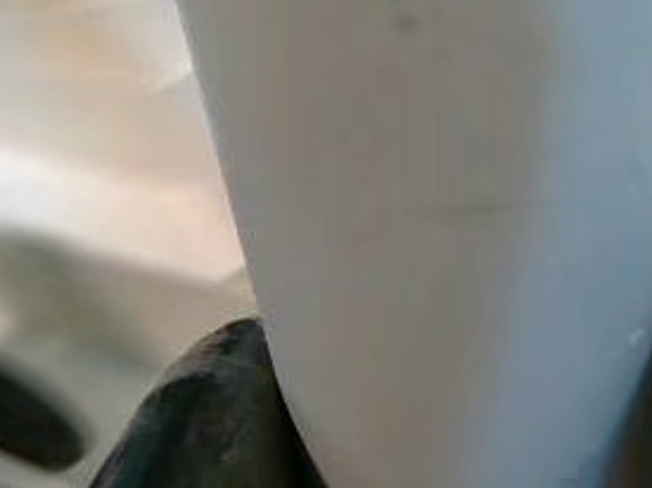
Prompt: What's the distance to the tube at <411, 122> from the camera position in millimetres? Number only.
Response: 62

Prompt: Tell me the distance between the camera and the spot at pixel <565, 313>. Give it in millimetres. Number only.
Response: 68

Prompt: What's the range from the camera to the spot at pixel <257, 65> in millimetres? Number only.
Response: 64

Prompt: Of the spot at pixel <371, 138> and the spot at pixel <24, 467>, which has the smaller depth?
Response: spot at pixel <371, 138>

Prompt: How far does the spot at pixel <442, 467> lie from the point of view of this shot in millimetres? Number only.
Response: 74

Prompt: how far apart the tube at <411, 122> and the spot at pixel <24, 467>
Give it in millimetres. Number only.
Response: 139

